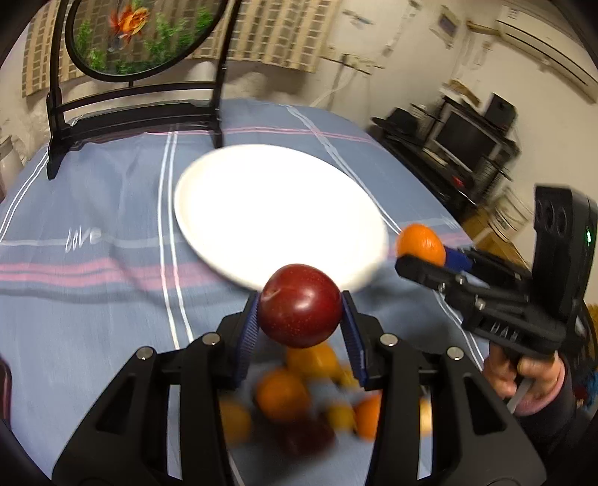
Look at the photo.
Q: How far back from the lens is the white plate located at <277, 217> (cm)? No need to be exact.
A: 28
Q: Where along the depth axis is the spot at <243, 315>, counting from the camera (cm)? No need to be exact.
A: 9
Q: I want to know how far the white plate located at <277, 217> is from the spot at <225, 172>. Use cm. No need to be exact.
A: 10
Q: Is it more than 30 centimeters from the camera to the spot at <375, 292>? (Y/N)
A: N
